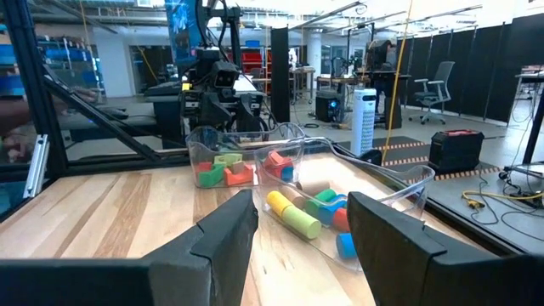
The Euclidean distance from the gripper fingertips to the blue block @ (344,241) is twenty-eight centimetres.
